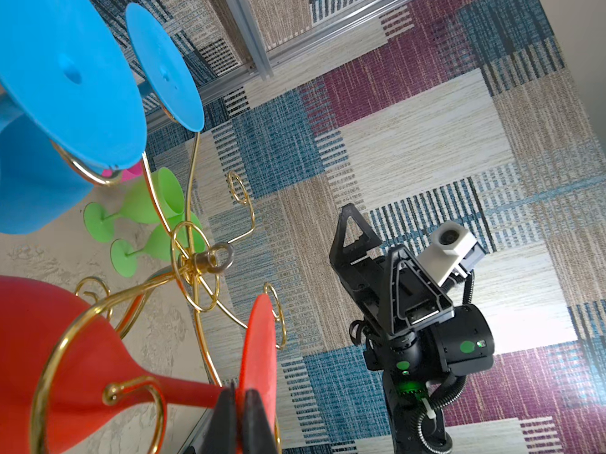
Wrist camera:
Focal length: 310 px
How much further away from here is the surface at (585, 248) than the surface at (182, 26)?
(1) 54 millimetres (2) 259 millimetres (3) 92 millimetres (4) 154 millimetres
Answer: 4
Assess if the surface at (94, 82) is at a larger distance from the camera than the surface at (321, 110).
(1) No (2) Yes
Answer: 1
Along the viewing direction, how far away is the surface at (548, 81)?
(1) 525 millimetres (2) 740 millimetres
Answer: 2
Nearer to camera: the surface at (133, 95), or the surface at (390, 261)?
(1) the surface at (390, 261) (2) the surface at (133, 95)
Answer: 2
